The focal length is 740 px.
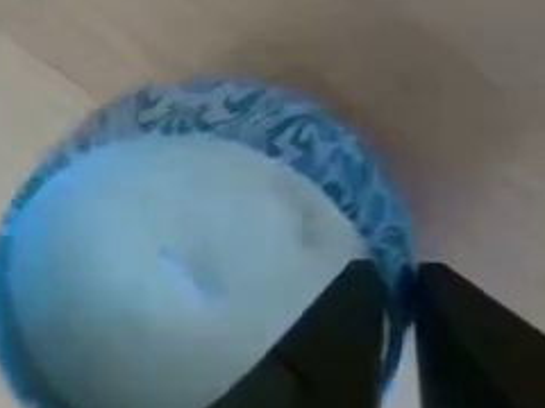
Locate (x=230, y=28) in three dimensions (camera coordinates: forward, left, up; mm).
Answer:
(125, 7, 30)

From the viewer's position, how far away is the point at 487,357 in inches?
2.98

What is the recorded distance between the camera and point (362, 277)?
0.318 feet

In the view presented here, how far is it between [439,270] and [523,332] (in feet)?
0.073

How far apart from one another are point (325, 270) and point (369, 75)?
0.034 meters

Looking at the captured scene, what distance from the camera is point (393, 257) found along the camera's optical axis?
0.100 meters

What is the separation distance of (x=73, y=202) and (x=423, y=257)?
0.194 ft

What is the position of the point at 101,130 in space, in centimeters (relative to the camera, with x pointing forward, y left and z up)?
(11.0, 2.5, 1.1)

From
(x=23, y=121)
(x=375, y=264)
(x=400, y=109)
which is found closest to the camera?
(x=375, y=264)

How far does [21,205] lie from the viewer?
0.112 metres

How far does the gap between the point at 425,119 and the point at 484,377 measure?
0.182 ft

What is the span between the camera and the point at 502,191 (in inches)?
4.73

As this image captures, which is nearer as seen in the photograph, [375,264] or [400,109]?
[375,264]

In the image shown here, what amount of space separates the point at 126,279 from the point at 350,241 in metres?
0.036

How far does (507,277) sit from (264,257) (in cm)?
4.5

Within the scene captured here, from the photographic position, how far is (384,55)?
4.64 inches

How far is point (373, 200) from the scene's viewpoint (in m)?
0.101

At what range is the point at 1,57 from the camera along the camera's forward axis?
0.142 meters

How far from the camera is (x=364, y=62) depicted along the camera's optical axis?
4.70 inches

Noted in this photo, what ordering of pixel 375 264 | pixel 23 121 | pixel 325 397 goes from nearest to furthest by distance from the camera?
pixel 325 397 < pixel 375 264 < pixel 23 121

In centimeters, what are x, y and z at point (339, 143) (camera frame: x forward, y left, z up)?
(10.4, -1.0, 0.9)

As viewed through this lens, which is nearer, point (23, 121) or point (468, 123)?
point (468, 123)

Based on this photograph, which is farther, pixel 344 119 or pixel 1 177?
pixel 1 177
